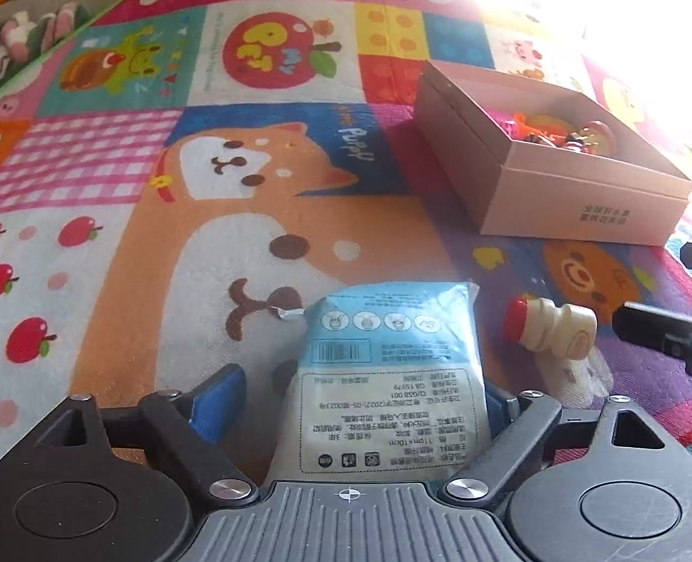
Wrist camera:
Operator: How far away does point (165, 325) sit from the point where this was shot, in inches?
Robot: 7.1 in
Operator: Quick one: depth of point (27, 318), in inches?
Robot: 6.6 in
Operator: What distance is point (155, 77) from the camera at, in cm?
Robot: 39.6 cm
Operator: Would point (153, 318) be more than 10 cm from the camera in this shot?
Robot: Yes
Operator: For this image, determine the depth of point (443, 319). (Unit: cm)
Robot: 12.6 cm
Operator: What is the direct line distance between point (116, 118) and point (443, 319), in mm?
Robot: 408 mm
